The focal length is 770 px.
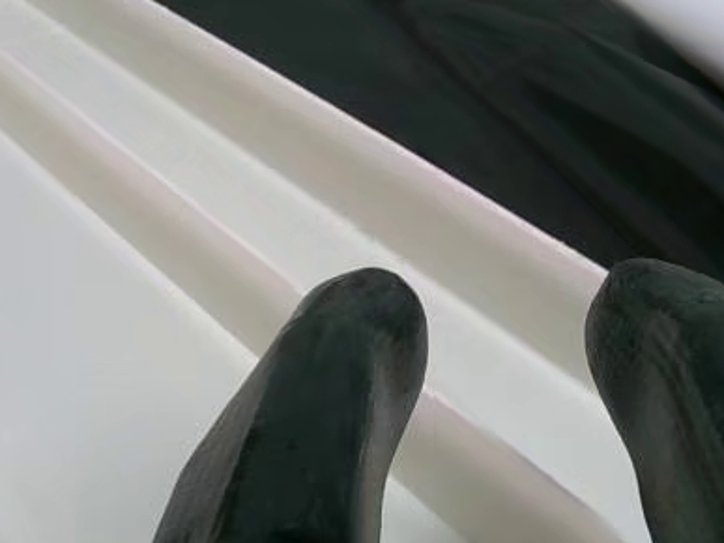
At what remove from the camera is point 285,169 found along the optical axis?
203 mm

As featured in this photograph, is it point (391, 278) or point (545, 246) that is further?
point (545, 246)

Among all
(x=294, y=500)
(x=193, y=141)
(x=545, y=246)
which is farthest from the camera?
(x=193, y=141)

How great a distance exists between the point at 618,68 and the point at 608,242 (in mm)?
87

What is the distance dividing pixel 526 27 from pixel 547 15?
0.013 m

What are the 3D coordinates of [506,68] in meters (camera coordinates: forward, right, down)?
(0.259, 0.051, -0.071)

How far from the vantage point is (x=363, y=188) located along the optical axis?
186mm

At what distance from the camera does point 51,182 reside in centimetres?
22.1

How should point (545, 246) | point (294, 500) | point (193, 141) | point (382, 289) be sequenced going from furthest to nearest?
point (193, 141), point (545, 246), point (382, 289), point (294, 500)

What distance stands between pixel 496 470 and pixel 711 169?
136 millimetres

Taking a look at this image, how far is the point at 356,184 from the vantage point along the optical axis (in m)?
0.187

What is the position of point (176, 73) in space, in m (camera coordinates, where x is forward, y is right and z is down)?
(0.221, -0.052, -0.057)

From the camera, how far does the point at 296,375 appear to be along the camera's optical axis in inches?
2.77

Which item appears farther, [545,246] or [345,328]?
[545,246]

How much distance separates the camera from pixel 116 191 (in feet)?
0.684

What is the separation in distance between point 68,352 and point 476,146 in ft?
0.415

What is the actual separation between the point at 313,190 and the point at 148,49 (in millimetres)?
72

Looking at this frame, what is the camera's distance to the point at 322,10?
0.285 meters

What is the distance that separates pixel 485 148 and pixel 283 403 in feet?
0.573

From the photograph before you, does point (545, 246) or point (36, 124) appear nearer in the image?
point (545, 246)

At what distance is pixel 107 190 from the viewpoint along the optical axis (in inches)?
8.28

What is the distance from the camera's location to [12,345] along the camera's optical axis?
0.176 metres

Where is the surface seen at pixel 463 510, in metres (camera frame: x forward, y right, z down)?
(0.136, 0.018, 0.043)
